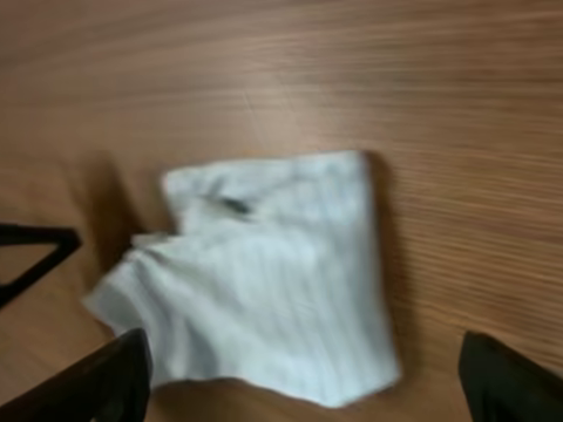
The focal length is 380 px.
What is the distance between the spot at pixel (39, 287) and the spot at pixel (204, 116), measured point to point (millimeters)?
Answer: About 265 mm.
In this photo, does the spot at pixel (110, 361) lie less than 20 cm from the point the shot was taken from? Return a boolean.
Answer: True
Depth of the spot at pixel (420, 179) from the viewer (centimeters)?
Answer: About 16.8 cm.
